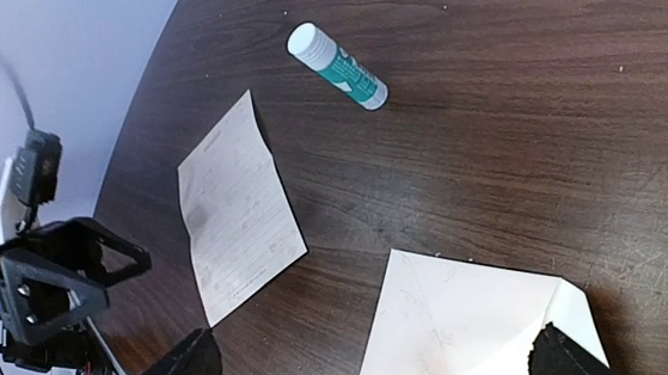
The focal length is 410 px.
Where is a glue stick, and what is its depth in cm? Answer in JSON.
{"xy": [311, 45], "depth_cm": 24.6}
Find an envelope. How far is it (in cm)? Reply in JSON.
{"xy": [457, 326], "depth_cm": 21.6}
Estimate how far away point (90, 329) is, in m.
0.481
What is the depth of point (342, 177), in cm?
30.8
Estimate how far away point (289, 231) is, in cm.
31.7
